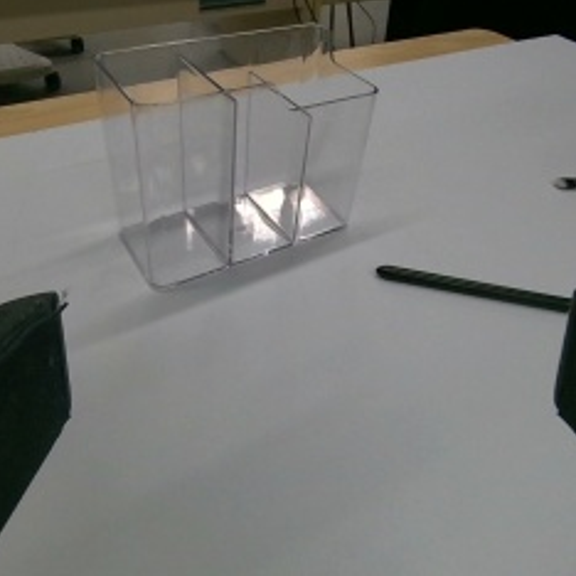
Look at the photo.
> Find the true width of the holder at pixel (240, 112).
~13.1cm
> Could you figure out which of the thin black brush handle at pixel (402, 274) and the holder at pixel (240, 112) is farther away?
The thin black brush handle
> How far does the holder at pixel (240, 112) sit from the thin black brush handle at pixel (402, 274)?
~12.5cm
